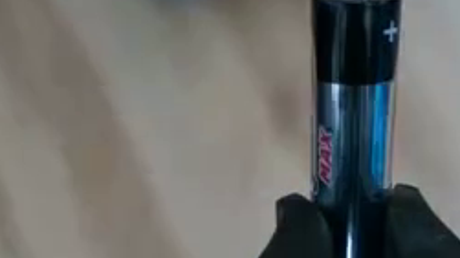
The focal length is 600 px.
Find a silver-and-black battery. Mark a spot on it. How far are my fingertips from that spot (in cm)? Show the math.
Where the fingertips would meet: pixel (323, 229), depth ≈ 10.9 cm
Silver-and-black battery: pixel (354, 105), depth ≈ 9.3 cm
Ahead = object depth - fingertip depth = 9.3 - 10.9 = -1.6 cm
Right of the fingertips ≈ 0.3 cm
Down from the fingertips ≈ -2.2 cm
Straight-line distance = √(ahead² + right² + down²) = √((-1.6)² + 0.3² + (-2.2)²) = 2.7 cm
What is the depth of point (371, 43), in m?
0.090
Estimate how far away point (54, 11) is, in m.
0.432
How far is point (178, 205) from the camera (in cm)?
35.7
